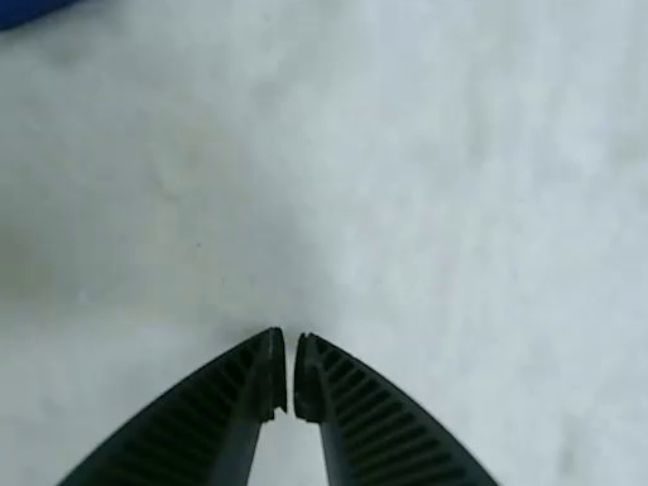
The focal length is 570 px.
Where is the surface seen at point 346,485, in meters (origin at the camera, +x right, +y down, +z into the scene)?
(0.003, 0.036, 0.084)

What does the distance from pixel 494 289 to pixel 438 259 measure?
14 millimetres

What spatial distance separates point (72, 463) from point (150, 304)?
0.050m

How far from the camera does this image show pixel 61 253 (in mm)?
117

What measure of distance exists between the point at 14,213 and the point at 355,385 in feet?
0.252

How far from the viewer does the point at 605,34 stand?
0.108 m

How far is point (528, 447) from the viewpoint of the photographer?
0.141 m

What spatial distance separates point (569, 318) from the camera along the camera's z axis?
0.129 m

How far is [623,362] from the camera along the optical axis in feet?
0.438

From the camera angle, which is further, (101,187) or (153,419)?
(101,187)

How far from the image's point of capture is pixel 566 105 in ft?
0.368

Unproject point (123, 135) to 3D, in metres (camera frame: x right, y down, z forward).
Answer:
(-0.039, -0.021, 0.109)

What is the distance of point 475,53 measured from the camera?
4.24 inches

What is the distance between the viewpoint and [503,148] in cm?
11.4

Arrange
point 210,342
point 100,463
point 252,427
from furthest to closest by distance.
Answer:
point 210,342 > point 252,427 > point 100,463

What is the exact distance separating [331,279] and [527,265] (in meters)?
0.041

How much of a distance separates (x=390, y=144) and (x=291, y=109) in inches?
0.81

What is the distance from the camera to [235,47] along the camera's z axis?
0.345 ft

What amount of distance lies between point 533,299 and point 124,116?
92 millimetres

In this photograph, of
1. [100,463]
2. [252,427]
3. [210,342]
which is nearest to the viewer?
[100,463]

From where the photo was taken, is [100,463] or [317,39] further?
[317,39]

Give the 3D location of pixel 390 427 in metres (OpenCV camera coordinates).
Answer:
(0.011, 0.030, 0.094)
